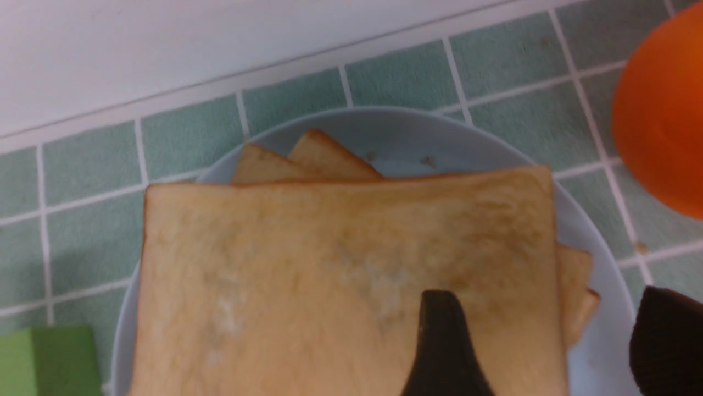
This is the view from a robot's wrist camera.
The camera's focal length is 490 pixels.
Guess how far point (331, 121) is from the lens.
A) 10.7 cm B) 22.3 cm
B
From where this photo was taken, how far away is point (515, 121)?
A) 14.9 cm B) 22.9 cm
B
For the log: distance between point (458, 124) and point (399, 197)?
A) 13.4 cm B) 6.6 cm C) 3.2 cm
B
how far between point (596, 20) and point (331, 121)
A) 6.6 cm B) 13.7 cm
B
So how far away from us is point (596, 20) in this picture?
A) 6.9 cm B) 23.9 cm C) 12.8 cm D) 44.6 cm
B
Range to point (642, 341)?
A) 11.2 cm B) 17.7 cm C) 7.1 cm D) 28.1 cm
A
